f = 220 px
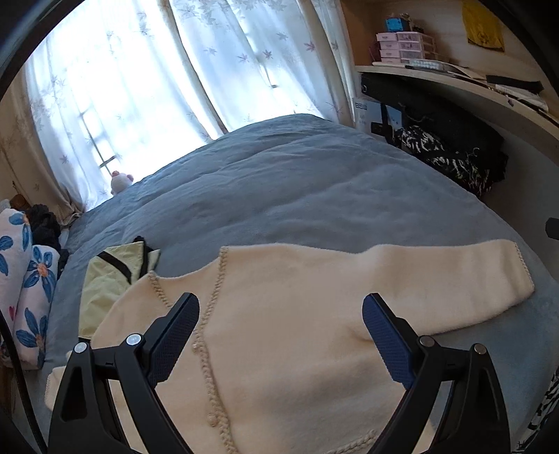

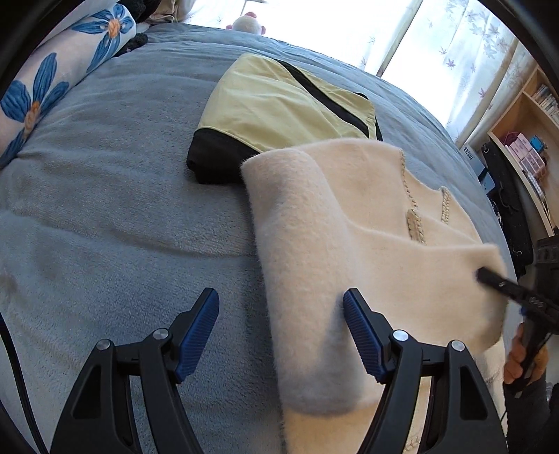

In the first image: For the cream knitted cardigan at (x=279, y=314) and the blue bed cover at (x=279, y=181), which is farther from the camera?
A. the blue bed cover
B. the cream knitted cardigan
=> A. the blue bed cover
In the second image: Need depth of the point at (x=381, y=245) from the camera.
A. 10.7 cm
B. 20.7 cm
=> B. 20.7 cm
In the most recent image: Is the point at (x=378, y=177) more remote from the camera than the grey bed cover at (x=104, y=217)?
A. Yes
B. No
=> A. Yes
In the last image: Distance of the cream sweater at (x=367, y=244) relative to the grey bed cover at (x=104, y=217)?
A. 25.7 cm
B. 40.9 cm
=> A. 25.7 cm
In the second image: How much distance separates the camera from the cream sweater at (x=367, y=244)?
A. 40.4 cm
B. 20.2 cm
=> B. 20.2 cm
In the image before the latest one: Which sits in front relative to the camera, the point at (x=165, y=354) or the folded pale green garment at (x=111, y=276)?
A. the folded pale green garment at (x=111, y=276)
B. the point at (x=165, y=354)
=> B. the point at (x=165, y=354)
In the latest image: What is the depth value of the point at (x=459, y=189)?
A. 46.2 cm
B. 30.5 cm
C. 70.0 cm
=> A. 46.2 cm
